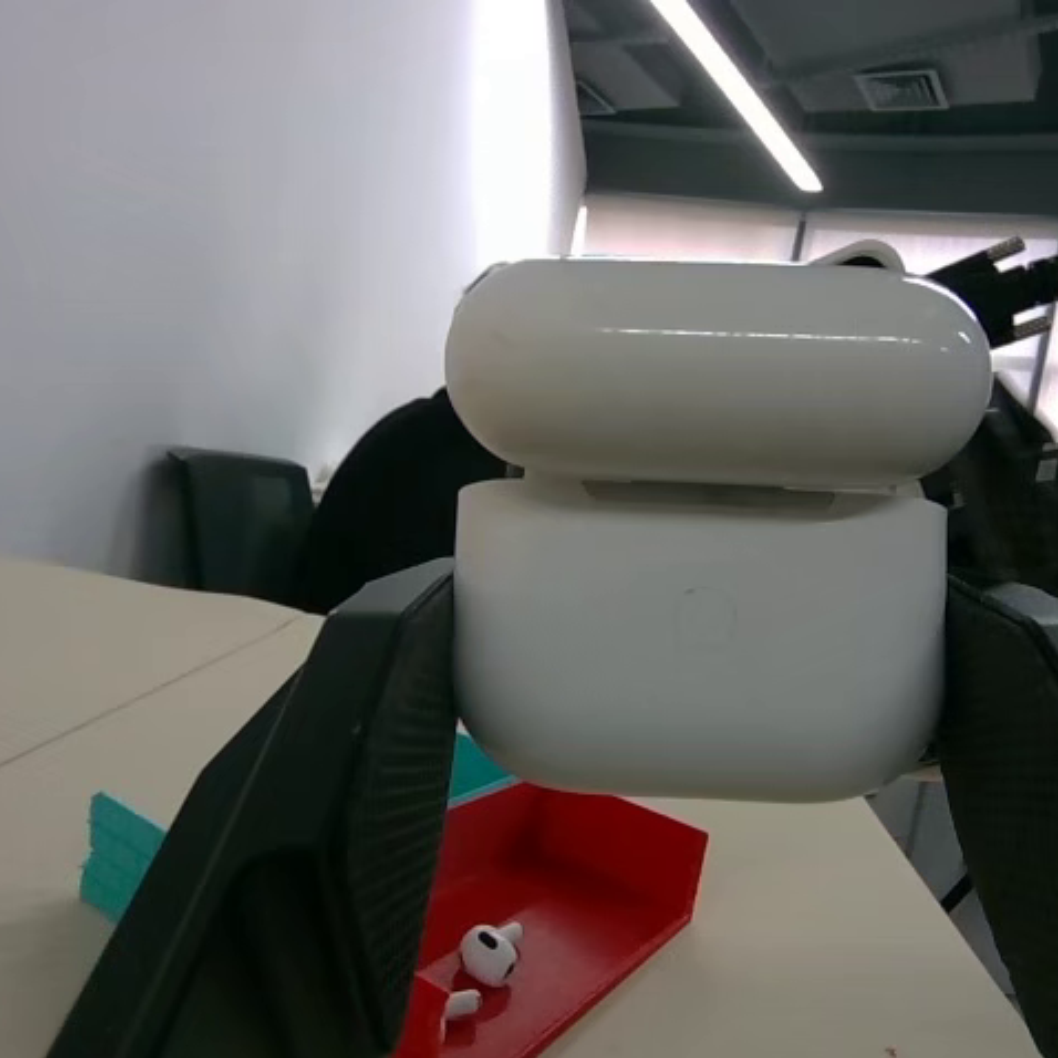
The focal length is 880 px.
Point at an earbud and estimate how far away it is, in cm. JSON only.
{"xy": [490, 946], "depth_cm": 28.4}
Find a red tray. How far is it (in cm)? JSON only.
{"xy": [594, 873], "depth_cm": 37.3}
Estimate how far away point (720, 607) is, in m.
0.086
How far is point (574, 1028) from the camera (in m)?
0.277
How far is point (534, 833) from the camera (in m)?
0.377
